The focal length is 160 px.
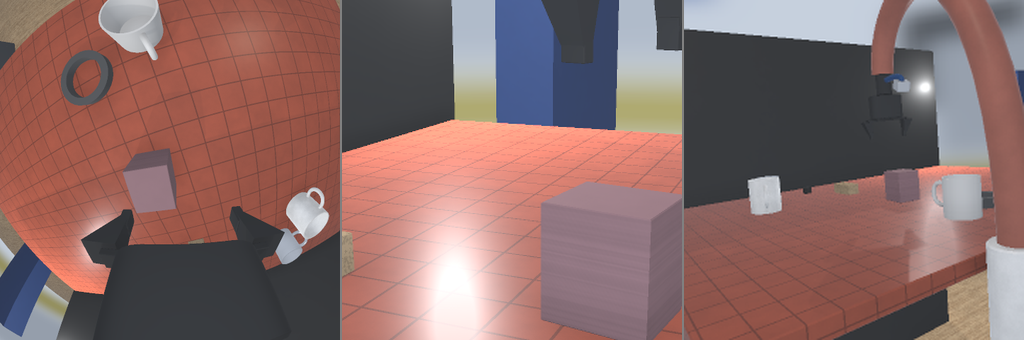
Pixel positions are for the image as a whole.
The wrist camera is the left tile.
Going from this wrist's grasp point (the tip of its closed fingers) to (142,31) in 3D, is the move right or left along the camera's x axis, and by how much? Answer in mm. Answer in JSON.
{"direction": "left", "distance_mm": 49}

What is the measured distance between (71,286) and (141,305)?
95.7cm

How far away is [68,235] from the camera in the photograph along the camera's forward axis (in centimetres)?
42.6

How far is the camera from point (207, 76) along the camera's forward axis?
0.810 ft

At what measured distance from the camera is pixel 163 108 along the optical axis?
10.78 inches

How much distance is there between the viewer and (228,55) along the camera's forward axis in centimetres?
22.8

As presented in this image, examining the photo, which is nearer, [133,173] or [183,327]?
[183,327]

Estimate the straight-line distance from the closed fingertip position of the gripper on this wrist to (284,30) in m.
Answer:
0.395

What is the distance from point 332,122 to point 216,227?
0.411 m

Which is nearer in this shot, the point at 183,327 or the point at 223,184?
the point at 183,327

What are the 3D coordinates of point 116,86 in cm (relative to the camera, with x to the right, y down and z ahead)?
(-9.8, -14.9, 26.0)

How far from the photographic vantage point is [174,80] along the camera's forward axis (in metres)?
0.253

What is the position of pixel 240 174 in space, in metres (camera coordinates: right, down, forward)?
(0.144, 0.010, 0.319)

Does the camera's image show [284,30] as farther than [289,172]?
No

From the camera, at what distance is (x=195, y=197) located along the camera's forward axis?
0.344m

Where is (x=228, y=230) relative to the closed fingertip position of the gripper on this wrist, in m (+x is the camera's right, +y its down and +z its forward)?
(0.138, 0.116, 0.244)

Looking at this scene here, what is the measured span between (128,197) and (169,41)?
324mm

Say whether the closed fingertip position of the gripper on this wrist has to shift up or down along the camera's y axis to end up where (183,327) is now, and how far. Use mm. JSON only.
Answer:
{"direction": "down", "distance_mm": 16}

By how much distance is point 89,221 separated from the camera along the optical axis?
1.279 ft

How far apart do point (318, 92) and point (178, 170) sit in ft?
1.223

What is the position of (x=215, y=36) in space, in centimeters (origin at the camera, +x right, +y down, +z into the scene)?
(7.5, -23.8, 21.4)

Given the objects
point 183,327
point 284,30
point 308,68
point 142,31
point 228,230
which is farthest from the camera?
point 228,230

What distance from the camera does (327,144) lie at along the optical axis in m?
0.275

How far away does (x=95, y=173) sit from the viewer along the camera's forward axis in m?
0.331

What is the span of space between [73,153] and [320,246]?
909 millimetres

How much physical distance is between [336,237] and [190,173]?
734mm

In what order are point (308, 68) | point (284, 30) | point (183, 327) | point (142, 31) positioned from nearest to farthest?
point (183, 327) < point (142, 31) < point (284, 30) < point (308, 68)
